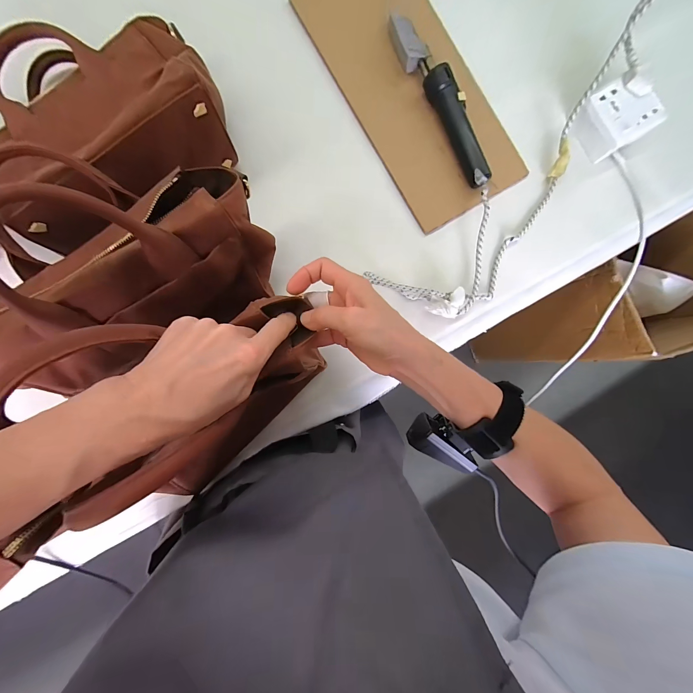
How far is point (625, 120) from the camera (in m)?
0.417
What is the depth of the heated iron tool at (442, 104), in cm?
42.2
